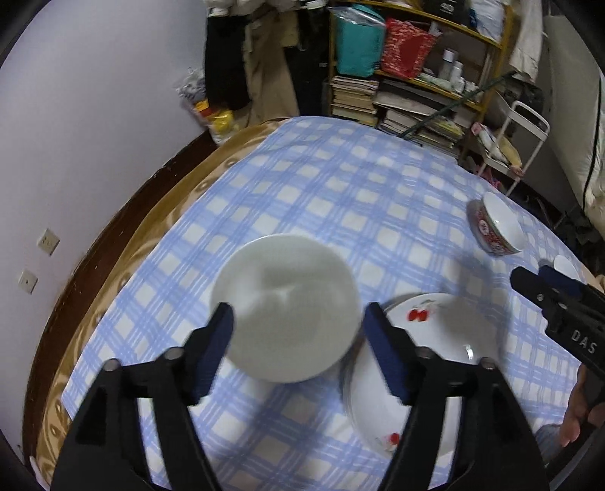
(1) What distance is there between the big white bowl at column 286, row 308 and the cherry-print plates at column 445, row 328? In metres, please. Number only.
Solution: 0.185
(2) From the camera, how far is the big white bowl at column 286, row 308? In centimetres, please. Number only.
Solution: 23.3
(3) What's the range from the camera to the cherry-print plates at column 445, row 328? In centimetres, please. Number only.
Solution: 21.9
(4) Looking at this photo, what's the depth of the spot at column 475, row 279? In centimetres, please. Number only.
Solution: 25.8
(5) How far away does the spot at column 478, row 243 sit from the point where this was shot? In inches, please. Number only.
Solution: 11.4
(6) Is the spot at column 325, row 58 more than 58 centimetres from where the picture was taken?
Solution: yes
